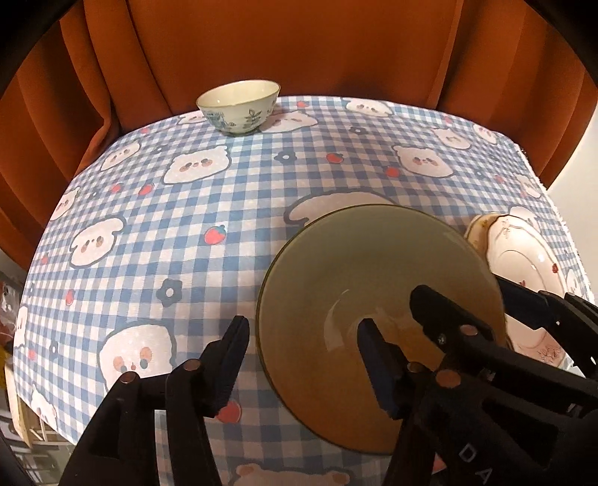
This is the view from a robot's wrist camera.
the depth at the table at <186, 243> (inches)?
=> 8 inches
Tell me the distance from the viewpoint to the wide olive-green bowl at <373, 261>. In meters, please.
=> 0.14 meters
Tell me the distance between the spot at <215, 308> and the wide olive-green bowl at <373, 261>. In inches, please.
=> 5 inches
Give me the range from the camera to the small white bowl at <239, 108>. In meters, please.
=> 0.24 meters
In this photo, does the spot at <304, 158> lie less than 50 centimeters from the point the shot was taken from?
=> Yes
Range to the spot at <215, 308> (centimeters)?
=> 18 centimeters
